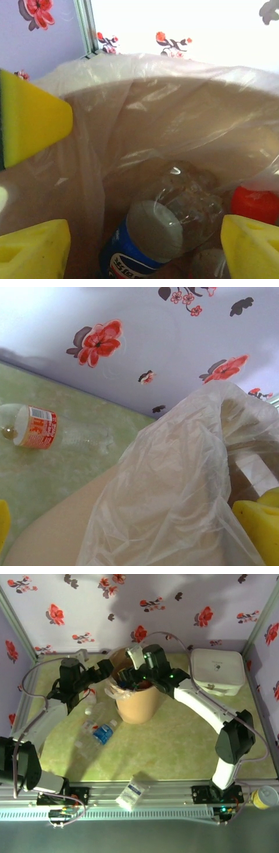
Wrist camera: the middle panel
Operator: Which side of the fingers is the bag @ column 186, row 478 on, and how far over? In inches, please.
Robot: right by 1.0
